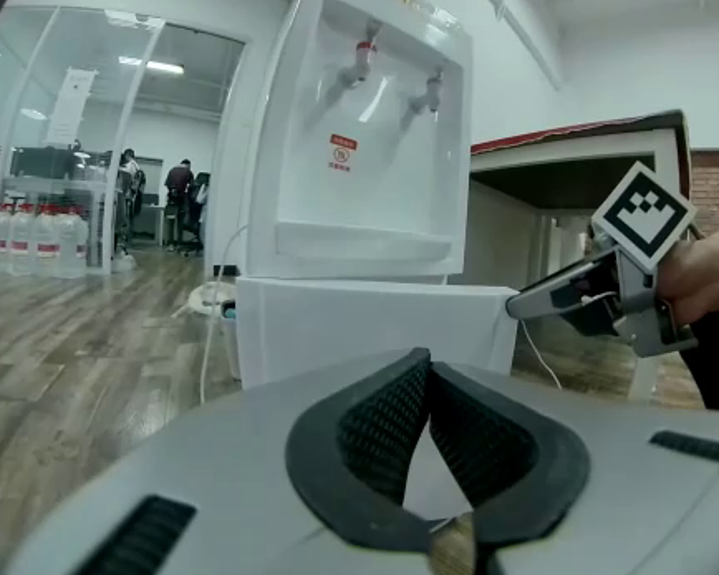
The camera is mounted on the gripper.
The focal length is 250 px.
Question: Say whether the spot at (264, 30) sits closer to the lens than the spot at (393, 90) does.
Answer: no

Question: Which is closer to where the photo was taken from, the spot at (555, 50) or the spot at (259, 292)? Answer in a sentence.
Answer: The spot at (259, 292) sits closer.

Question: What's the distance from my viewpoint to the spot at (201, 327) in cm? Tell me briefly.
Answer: Approximately 108.8 cm.

